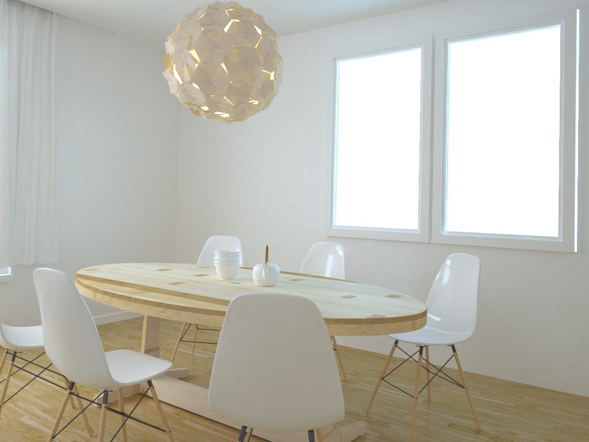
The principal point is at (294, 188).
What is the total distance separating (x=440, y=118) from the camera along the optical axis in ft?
12.3

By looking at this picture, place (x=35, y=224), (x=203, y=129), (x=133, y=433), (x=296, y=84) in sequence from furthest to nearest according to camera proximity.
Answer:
(x=203, y=129)
(x=296, y=84)
(x=35, y=224)
(x=133, y=433)

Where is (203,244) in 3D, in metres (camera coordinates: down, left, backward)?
(0.57, 0.93, -5.20)

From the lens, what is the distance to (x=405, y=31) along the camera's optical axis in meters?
4.00

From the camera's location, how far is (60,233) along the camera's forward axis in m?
4.39

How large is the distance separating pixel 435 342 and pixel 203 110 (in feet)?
5.63

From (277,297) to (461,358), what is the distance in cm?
266

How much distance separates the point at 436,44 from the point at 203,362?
2.90 metres

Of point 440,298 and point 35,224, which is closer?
point 440,298

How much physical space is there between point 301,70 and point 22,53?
2.30 meters

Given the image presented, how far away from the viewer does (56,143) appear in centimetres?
429

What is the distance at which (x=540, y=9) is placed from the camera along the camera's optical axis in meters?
3.44

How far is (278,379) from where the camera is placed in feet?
4.99

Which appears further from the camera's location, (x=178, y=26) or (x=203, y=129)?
(x=203, y=129)

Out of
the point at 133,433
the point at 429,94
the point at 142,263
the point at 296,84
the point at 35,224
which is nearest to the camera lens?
the point at 133,433

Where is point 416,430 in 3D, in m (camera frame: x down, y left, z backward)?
(1.26, -0.63, -2.65)

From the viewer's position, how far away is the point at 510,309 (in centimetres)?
347

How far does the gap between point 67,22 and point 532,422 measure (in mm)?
4577

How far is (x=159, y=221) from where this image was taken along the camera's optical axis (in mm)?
5265

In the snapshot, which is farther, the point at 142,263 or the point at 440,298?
the point at 142,263

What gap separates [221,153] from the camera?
5111 mm

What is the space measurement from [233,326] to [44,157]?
11.0ft

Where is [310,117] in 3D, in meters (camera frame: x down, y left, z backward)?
(-0.63, -0.14, -4.50)
